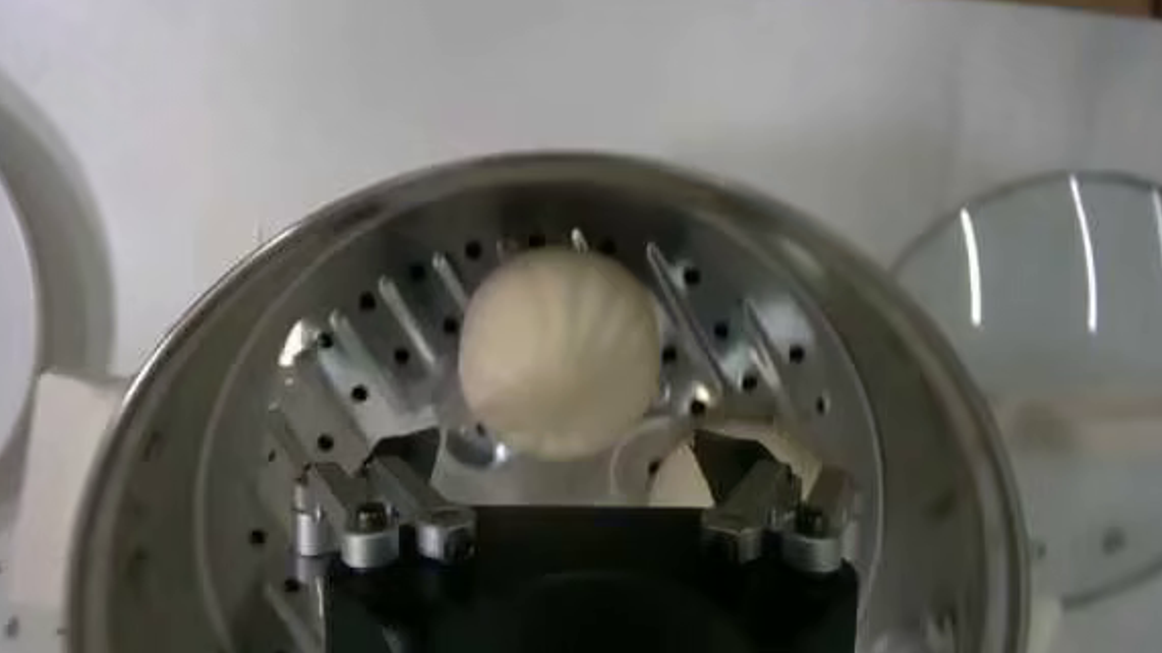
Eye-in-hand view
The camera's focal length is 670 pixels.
Verify: width of the steamed baozi > 10 centimeters? Answer in JSON. -> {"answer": false}
So how far away from us is the steamed baozi in this picture? (in centimetres) Answer in JSON. -> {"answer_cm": 22.0}
